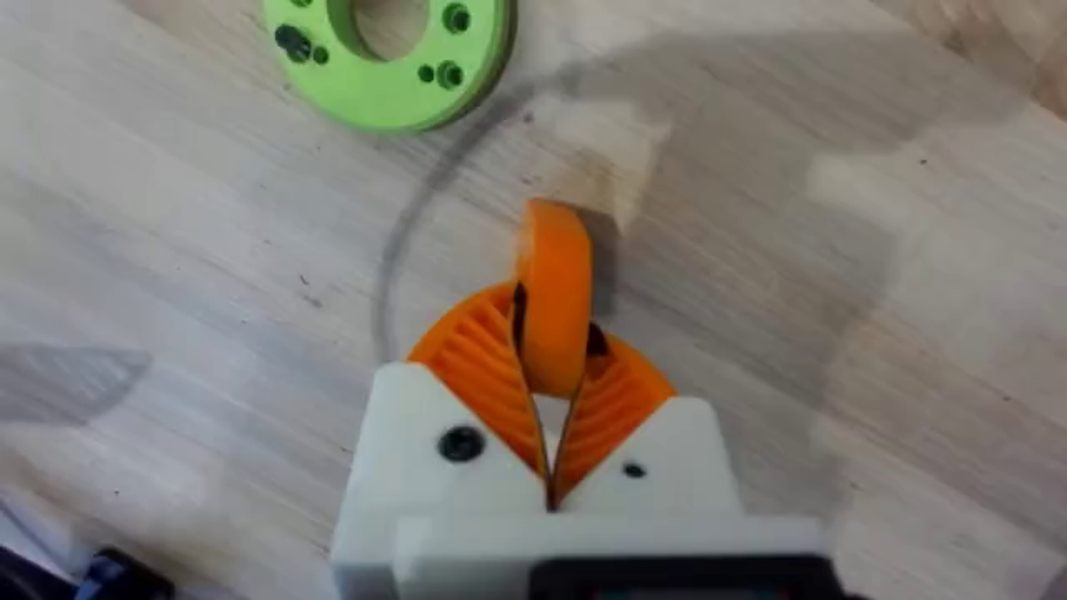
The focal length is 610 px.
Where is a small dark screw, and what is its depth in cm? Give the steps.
Location: (460, 444)
Opposite edges: (439, 444), (484, 444)
Size in pixels = 484 - 439 = 45 px
True size ≈ 1.0 cm
Distance from the camera = focal length × true size / size in pixels = 610 × 1.0 / 45 = 13.6 cm
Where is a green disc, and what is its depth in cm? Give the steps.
Location: (405, 94)
Opposite edges: (284, 65), (502, 65)
Size in pixels = 502 - 284 = 218 px
True size ≈ 8.0 cm
Distance from the camera = focal length × true size / size in pixels = 610 × 8.0 / 218 = 22.4 cm
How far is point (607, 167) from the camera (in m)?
0.24
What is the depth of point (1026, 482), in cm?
25.5
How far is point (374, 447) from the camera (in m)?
0.14
